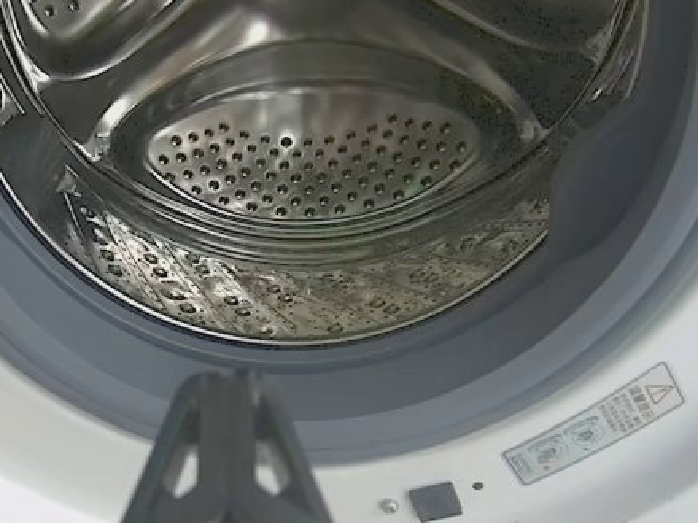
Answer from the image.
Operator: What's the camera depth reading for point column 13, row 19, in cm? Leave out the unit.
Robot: 65.3
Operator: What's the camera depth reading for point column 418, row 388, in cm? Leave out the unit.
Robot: 37.3
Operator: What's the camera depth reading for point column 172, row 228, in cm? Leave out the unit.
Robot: 73.9
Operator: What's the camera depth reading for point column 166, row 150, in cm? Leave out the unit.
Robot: 72.1
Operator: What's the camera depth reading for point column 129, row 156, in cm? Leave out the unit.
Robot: 72.1
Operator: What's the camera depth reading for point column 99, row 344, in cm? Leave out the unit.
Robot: 37.8
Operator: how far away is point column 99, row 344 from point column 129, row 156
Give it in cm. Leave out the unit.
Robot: 37.8
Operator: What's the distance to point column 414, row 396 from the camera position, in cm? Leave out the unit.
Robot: 37.1
